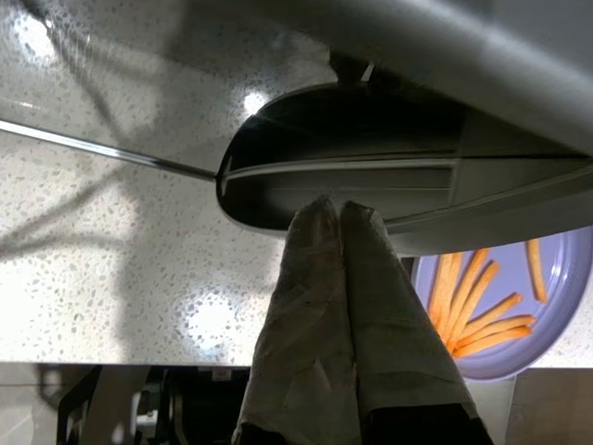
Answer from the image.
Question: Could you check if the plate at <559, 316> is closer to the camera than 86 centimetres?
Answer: Yes.

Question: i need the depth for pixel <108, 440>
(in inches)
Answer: 34.4 inches.

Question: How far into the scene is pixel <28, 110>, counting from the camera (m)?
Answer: 0.281 metres.

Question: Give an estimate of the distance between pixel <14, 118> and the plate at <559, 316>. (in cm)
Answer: 45.9 centimetres.

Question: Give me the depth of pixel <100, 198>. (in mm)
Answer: 301 millimetres.

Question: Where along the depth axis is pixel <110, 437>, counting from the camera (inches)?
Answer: 34.5 inches.

